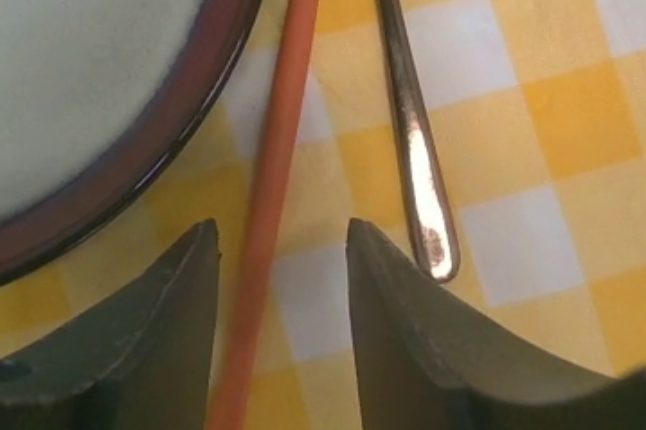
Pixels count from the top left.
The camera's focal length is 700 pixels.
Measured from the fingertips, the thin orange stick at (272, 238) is 2.2 cm away.
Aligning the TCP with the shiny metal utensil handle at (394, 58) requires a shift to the right.
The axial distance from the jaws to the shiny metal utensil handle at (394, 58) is 5.0 cm.
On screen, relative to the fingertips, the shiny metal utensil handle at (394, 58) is higher.
